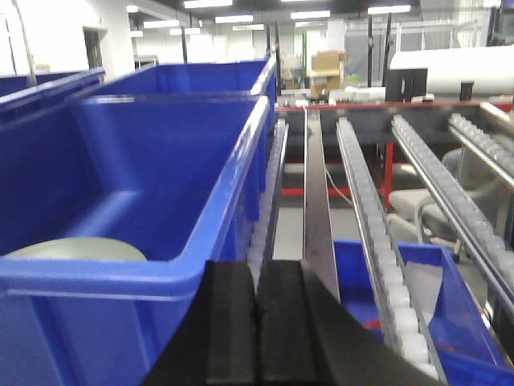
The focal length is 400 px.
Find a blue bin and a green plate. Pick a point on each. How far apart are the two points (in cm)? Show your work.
Blue bin: pixel (121, 277), depth ~ 23.2 cm
Green plate: pixel (77, 249), depth ~ 50.8 cm
Offset across the image ~ 15.3 cm
Depth offset = 50.8 - 23.2 = 27.6 cm
Distance = sqrt(offset across the image**2 + depth offset**2) = sqrt(15.3**2 + 27.6**2) = 31.6 cm
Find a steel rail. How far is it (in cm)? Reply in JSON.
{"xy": [317, 202], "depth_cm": 62.5}
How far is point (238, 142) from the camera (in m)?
0.449
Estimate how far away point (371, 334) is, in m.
0.082
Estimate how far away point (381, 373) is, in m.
0.069
